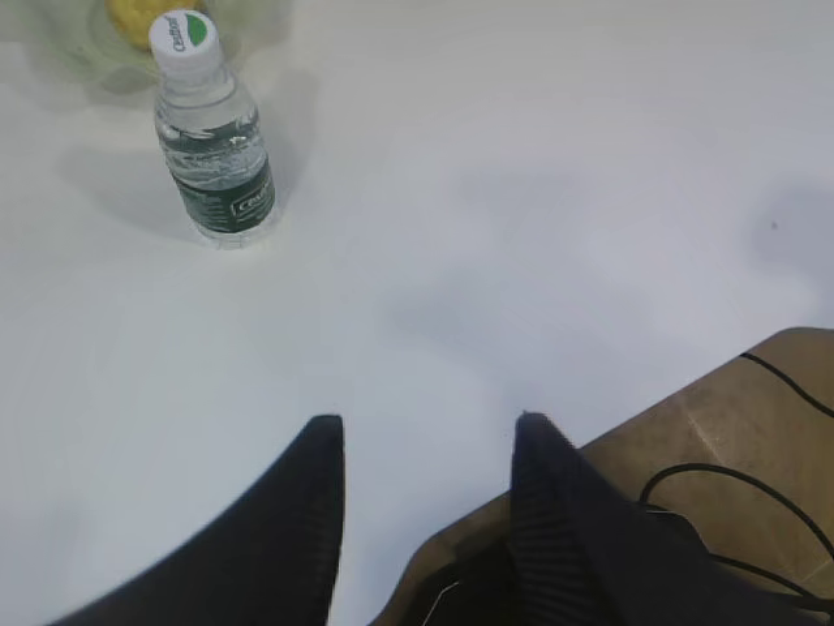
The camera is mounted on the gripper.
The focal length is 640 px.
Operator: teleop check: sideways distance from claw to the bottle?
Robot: It comes to 11.5 cm to the left.
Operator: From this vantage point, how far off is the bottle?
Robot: It's roughly 34.0 cm from the lens.
